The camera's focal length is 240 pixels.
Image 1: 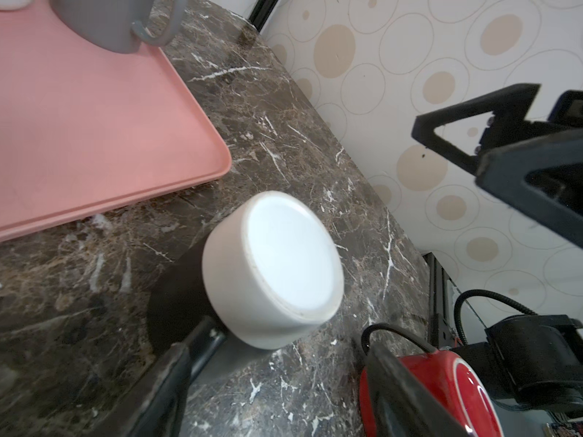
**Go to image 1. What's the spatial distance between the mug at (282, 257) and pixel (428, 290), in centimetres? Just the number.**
49

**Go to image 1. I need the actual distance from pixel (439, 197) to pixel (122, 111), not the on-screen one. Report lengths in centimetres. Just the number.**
64

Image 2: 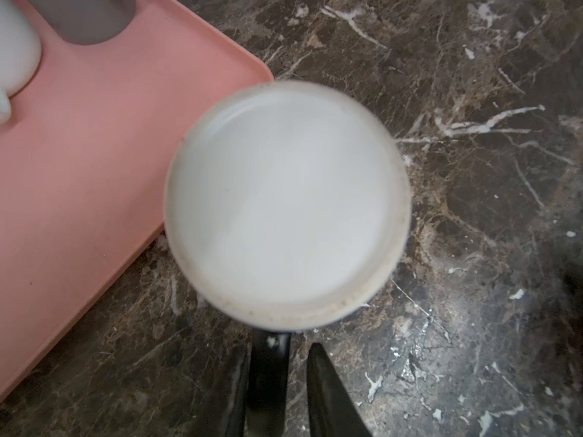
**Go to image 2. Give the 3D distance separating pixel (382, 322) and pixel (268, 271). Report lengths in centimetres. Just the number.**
12

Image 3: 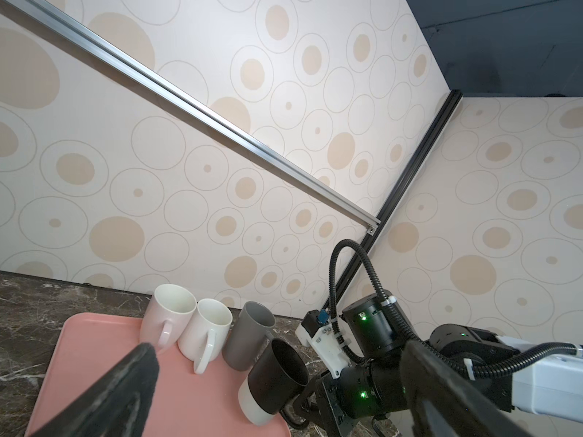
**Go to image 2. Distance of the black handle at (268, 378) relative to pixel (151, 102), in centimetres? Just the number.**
20

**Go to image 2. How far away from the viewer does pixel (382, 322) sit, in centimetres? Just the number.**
15

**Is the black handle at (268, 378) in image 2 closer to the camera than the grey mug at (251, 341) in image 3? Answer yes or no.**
Yes.

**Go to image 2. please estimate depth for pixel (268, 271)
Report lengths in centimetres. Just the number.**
6

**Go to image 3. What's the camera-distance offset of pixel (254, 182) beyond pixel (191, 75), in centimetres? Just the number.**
17

